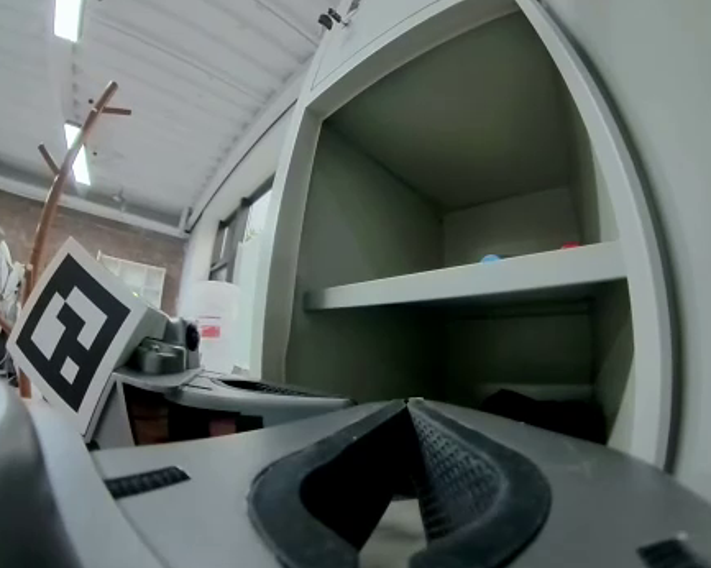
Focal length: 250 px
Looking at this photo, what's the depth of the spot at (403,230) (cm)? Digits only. 43.6
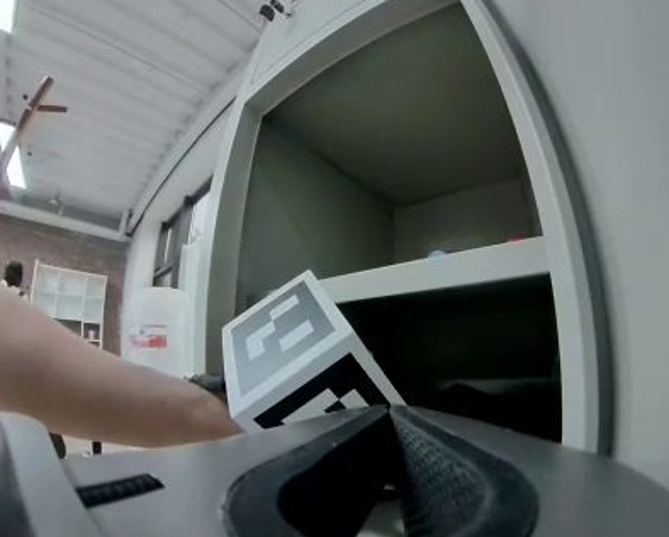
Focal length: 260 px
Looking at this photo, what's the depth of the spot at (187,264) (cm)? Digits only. 254.0
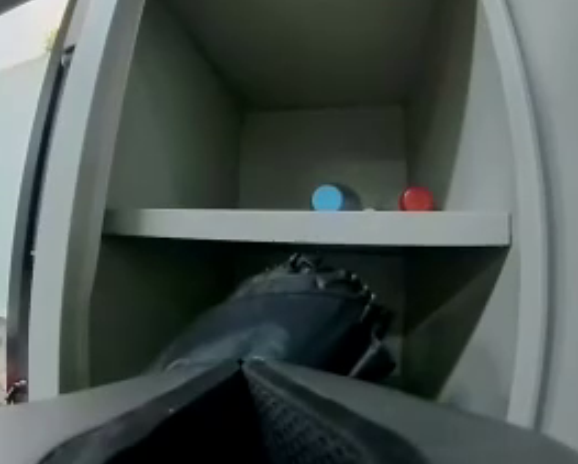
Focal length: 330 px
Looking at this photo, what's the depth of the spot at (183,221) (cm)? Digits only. 22.4
